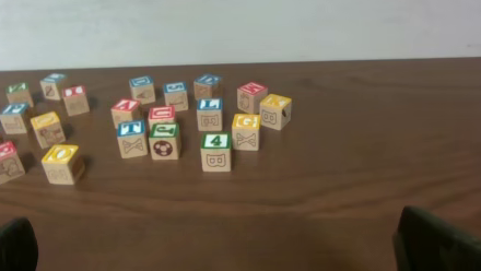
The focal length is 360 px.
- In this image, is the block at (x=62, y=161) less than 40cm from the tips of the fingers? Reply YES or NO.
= YES
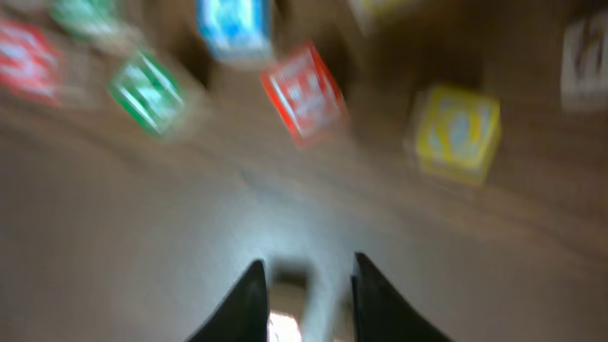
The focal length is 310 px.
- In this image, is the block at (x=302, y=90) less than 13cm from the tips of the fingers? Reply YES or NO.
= YES
